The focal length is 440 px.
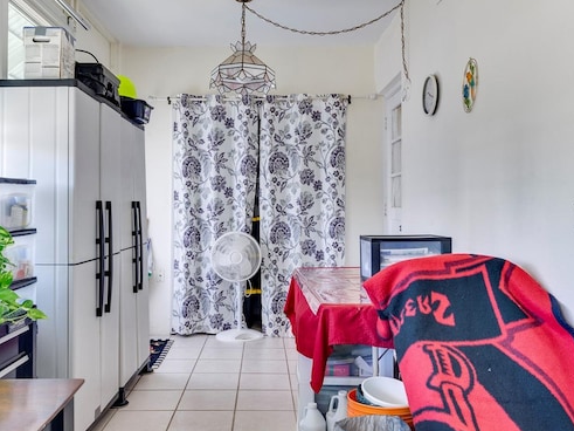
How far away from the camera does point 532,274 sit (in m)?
1.81

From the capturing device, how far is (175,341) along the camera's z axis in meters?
4.12

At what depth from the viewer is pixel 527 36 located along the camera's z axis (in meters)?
1.88

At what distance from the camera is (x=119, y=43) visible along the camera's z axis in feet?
13.7

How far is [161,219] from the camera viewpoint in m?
4.32

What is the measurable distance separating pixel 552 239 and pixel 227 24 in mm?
3117

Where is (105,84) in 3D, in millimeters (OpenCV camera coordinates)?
(-1088, -782, 2552)

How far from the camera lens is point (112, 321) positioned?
2593 millimetres

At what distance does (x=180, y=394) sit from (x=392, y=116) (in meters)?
3.06

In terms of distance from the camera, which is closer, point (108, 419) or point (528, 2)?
point (528, 2)

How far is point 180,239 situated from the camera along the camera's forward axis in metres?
4.21

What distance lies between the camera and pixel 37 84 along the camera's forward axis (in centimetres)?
213

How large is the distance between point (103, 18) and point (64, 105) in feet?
6.27

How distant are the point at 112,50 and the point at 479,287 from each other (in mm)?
3898

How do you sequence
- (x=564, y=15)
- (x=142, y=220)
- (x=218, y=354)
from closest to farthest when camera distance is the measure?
(x=564, y=15) < (x=142, y=220) < (x=218, y=354)

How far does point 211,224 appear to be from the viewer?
4.22 m

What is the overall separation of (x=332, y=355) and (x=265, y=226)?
1.97 metres

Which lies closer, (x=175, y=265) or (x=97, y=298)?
(x=97, y=298)

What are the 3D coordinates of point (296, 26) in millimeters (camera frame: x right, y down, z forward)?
(78, -1678, 3879)

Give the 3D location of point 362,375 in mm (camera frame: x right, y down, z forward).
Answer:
(422, 895, 2494)

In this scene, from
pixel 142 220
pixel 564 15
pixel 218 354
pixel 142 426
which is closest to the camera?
pixel 564 15

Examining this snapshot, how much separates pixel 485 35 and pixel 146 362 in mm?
3057

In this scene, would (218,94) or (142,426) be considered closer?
(142,426)
